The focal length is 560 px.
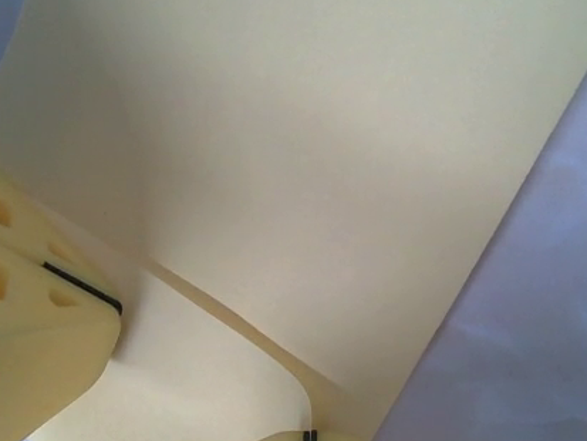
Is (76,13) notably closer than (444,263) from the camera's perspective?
No

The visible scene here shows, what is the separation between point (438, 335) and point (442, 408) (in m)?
0.012

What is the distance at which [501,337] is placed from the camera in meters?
0.086

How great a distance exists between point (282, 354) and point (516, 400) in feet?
0.127

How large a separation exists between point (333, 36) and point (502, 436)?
70 millimetres

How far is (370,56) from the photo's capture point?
93mm

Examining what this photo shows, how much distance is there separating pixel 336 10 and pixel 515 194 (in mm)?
42

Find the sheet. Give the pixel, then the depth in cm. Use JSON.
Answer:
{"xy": [323, 118], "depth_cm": 9.5}

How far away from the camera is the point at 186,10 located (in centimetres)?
10.3

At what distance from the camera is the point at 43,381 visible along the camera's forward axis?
8.2 cm

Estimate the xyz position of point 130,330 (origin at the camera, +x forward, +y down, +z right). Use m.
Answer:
(0.105, 0.021, -0.031)

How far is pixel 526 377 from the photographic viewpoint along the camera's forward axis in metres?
0.084

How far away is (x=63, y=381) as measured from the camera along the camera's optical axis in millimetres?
88

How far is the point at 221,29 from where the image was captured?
0.331 feet

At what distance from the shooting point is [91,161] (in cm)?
10.8

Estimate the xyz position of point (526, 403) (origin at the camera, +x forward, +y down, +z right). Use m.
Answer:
(0.084, 0.028, 0.036)
